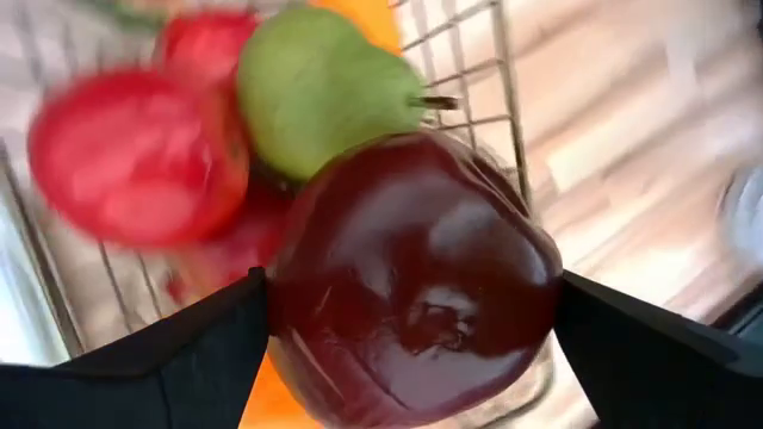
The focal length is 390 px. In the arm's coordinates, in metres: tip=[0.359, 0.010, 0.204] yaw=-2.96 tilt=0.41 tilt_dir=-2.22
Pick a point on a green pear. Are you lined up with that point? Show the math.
Green pear: pixel (317, 88)
Spot straight below the gripper: (417, 281)
Gap right in the picture ≈ -0.018 m
Gap up in the picture ≈ 0.066 m
Picture right, in the arm's axes = (cos(yaw), sin(yaw)) = (cos(-2.96), sin(-2.96)) = (-0.984, -0.181)
Picture up, in the arm's axes = (-sin(yaw), cos(yaw)) = (0.181, -0.984)
Move = gap right × picture right + gap up × picture up = -0.018 × (-0.984, -0.181) + 0.066 × (0.181, -0.984) = (0.030, -0.062) m
Goal = tip + move = (0.359, 0.010) + (0.030, -0.062) = (0.389, -0.052) m
Distance to move = √(0.030² + (-0.062)²) = 0.069 m
Lined up (within 0.02 m)? 0.069 ≥ 0.02, so no
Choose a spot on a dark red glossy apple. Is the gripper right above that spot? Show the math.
Dark red glossy apple: pixel (410, 292)
Spot straight below the gripper: (417, 281)
Gap right in the picture ≈ -0.013 m
Gap up in the picture ≈ 0.004 m
Picture right, in the arm's axes = (cos(yaw), sin(yaw)) = (cos(-2.96), sin(-2.96)) = (-0.984, -0.181)
Picture up, in the arm's axes = (-sin(yaw), cos(yaw)) = (0.181, -0.984)
Move = gap right × picture right + gap up × picture up = -0.013 × (-0.984, -0.181) + 0.004 × (0.181, -0.984) = (0.014, -0.002) m
Goal = tip + move = (0.359, 0.010) + (0.014, -0.002) = (0.373, 0.008) m
Distance to move = √(0.014² + (-0.002)²) = 0.014 m
Lined up (within 0.02 m)? 0.014 < 0.02, so yes
